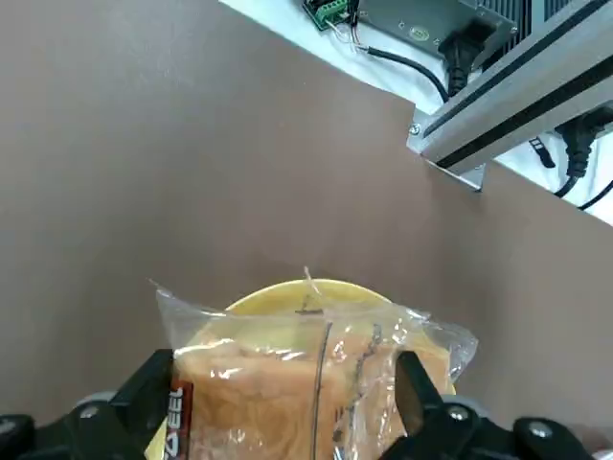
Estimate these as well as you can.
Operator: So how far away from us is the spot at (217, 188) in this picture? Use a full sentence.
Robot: From where the picture was taken, the spot at (217, 188) is about 0.235 metres away.
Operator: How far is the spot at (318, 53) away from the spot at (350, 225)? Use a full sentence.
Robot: Taking depth into account, the spot at (318, 53) and the spot at (350, 225) are 0.146 metres apart.
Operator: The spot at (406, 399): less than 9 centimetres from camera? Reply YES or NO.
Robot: NO.
